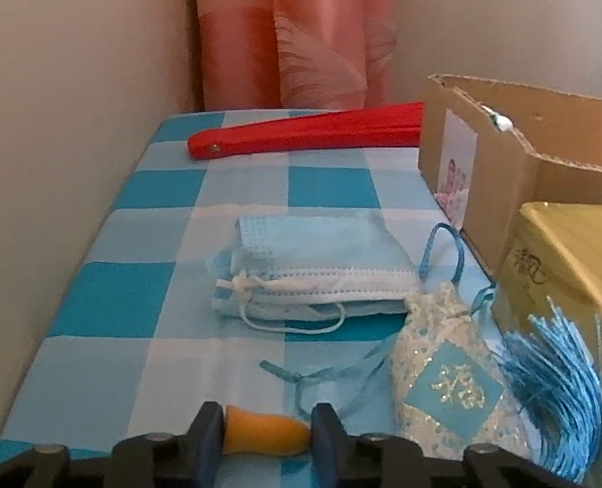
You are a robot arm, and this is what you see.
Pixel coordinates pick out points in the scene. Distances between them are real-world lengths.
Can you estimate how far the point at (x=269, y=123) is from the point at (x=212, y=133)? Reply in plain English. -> Roughly 1.8 inches in a straight line.
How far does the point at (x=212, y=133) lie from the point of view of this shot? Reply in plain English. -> I'd estimate 14.4 inches.
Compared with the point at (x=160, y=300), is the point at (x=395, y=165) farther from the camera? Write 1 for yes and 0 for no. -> 1
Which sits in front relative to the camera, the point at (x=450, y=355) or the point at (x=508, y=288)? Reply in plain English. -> The point at (x=450, y=355) is closer.
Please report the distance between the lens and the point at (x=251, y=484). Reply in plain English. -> Approximately 5.8 inches.
